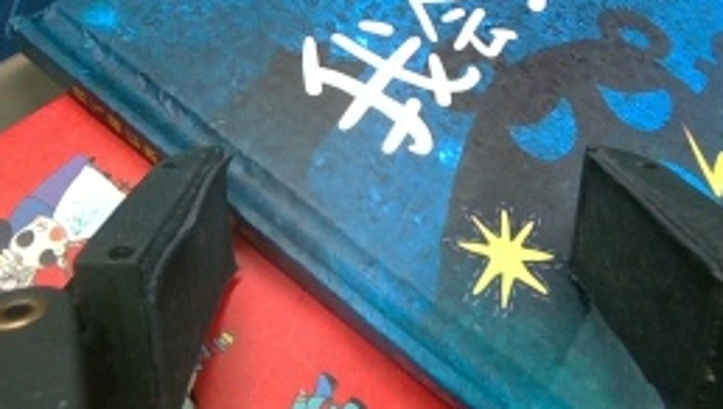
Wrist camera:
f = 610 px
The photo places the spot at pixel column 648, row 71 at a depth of 12.7 centimetres.
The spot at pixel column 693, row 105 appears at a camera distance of 12.2 centimetres.
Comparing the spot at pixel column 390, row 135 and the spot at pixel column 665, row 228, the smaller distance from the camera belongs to the spot at pixel column 665, row 228.
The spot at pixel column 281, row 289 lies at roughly 10.0 centimetres from the camera.
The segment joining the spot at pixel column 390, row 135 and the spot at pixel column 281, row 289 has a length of 3.1 centimetres.
